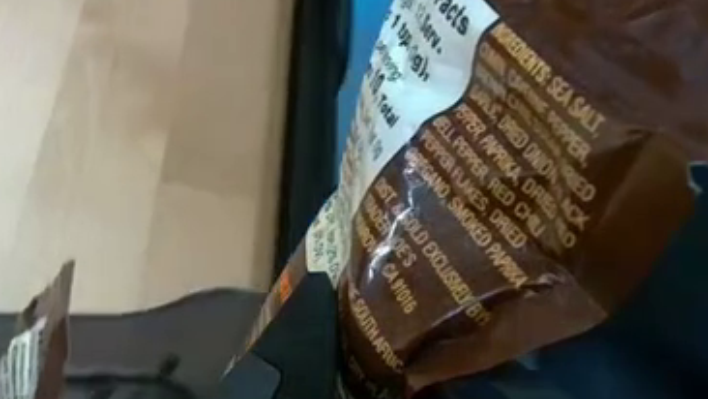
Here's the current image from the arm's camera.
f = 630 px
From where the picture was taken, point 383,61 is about 9.5 cm away.
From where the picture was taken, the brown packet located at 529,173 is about 7.9 cm away.
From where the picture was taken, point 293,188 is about 27.7 cm away.
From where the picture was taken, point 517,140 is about 8.0 cm away.
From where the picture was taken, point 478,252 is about 8.0 cm away.
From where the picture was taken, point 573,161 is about 7.5 cm away.
